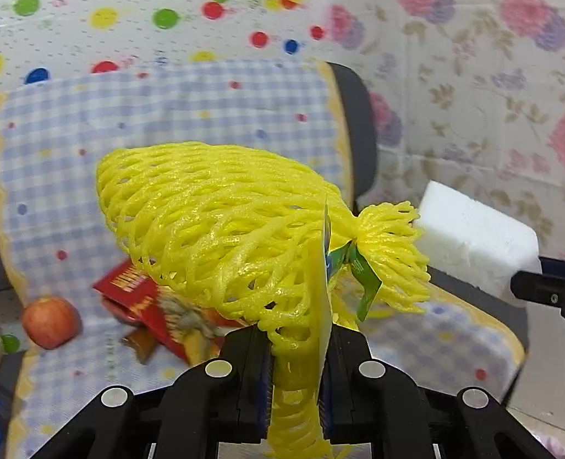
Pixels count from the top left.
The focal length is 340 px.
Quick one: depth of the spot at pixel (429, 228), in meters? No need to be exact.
The camera is separated from the spot at pixel (429, 228) by 0.21 m.
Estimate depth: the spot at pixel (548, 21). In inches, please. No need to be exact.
The camera sees the spot at pixel (548, 21) at a depth of 16 in.
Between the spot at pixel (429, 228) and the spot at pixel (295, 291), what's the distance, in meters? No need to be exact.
A string stretched from the spot at pixel (429, 228) to the spot at pixel (295, 291) would measure 0.15 m.
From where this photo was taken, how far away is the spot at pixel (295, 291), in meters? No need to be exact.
In this image, the depth of the spot at pixel (295, 291) is roughly 0.09 m.
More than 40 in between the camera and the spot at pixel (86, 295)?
No.
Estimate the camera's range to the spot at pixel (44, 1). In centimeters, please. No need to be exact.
From where the picture was taken, the spot at pixel (44, 1) is about 36 cm away.
